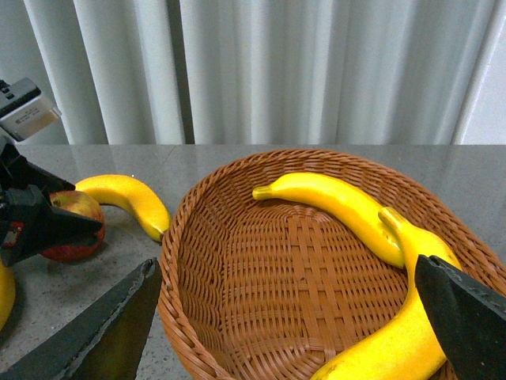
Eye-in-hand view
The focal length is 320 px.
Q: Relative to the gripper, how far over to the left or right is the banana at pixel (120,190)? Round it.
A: Left 18 cm.
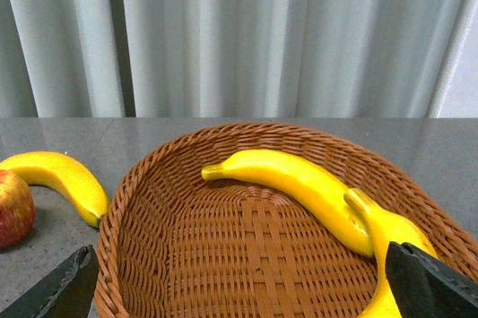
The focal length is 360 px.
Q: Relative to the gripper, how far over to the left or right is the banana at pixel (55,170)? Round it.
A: Left 17 cm.
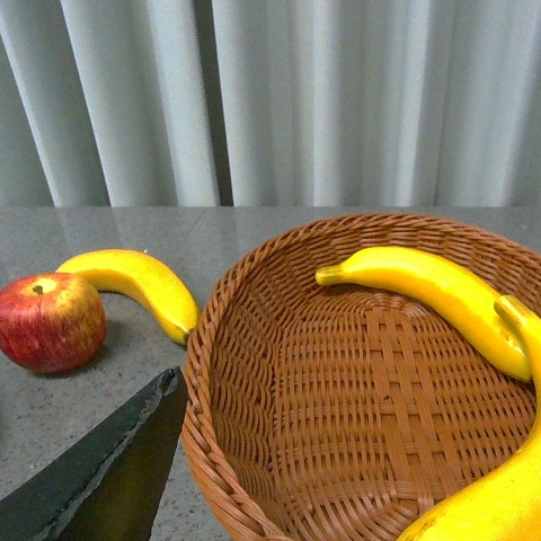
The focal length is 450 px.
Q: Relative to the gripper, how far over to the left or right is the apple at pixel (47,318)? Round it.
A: Left 19 cm.
